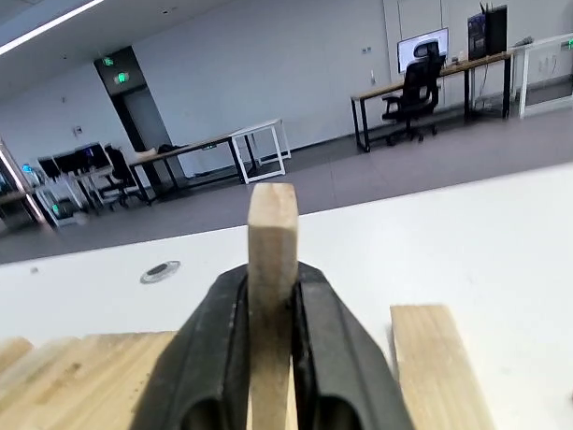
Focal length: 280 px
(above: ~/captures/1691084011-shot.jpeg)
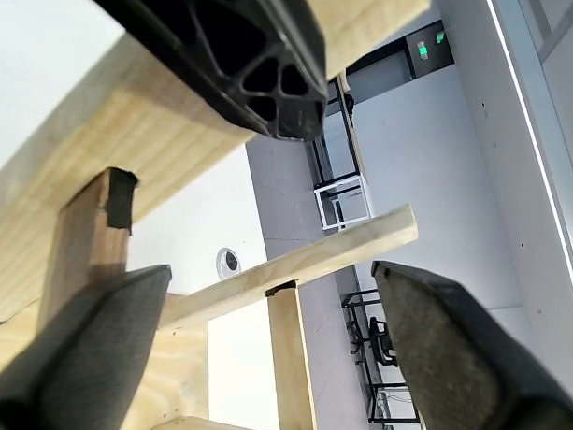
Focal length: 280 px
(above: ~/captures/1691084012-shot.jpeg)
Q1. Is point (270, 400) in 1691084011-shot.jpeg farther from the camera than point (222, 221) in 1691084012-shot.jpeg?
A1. No

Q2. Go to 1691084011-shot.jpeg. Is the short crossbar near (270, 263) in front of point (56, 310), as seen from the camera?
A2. Yes

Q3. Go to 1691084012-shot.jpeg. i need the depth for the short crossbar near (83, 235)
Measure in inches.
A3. 3.2 inches

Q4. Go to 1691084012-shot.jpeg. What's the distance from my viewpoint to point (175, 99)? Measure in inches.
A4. 3.0 inches

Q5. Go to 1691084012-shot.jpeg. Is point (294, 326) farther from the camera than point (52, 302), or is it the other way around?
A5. Point (294, 326)

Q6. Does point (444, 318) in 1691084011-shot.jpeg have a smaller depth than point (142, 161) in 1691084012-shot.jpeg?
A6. No

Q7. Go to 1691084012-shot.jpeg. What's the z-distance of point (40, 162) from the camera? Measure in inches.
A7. 3.4 inches

